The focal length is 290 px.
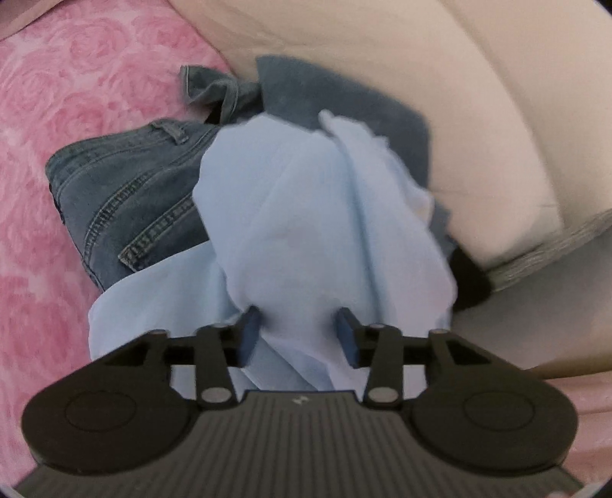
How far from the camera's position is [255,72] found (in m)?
0.331

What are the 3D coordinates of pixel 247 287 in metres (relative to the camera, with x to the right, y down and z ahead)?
(-0.028, 0.020, 0.146)

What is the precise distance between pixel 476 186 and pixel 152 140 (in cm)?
36.6

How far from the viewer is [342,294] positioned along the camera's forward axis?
0.150 meters

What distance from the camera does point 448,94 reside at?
273 millimetres

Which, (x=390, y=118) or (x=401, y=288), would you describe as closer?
(x=401, y=288)

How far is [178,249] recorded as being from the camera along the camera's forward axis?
0.652 ft

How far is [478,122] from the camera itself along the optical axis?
27.7 centimetres

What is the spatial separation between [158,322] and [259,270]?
0.289ft

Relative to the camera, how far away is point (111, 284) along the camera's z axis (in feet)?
0.556

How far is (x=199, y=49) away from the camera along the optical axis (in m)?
0.319

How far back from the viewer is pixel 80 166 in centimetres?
16.9

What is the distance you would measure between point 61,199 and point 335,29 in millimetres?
339

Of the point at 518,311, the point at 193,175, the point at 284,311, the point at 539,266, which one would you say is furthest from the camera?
the point at 518,311

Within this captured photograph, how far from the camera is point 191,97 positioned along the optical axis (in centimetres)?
29.0

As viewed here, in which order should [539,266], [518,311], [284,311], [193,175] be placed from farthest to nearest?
[518,311], [539,266], [193,175], [284,311]

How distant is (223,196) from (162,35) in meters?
0.335

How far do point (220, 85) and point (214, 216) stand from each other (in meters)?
0.165

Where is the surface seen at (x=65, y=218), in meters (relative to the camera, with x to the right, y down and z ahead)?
(-0.181, -0.024, 0.166)

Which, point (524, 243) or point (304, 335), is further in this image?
point (524, 243)

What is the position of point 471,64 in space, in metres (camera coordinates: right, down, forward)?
(0.208, -0.227, 0.253)

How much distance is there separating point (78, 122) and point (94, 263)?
0.188 meters

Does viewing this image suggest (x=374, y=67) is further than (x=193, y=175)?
Yes
